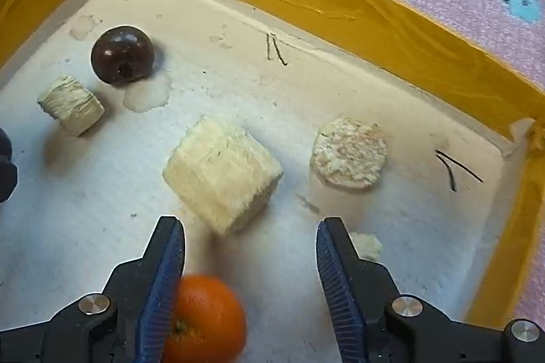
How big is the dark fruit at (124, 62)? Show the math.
Physical span: about 2.5 cm
Endpoints: (113, 27), (131, 82)
Span in the image = sqrt((131 - 113)^2 + (82 - 27)^2) = 58 px
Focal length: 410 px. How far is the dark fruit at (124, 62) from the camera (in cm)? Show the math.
Depth = focal length * physical span / span in the image = 410 * 2.5 / 58 = 17.7 cm
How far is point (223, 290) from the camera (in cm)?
11.7
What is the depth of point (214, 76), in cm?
17.7
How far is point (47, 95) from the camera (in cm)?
15.0
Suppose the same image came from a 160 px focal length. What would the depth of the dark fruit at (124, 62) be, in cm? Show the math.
Depth = focal length * physical span / span in the image = 160 * 2.5 / 58 = 6.9 cm
